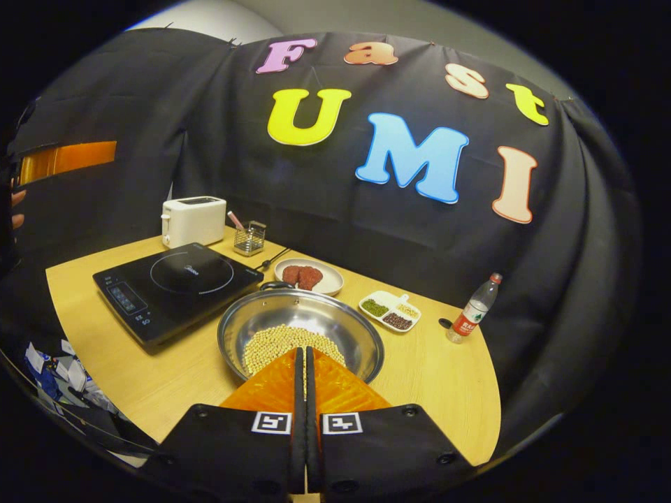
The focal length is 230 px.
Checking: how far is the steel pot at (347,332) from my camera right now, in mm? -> roughly 421 mm
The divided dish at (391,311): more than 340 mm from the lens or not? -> yes
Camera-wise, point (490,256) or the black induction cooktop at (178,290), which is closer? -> the black induction cooktop at (178,290)
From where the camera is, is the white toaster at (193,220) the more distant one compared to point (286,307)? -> yes
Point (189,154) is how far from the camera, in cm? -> roughly 82.4 cm
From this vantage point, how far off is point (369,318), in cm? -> roughly 54.0 cm
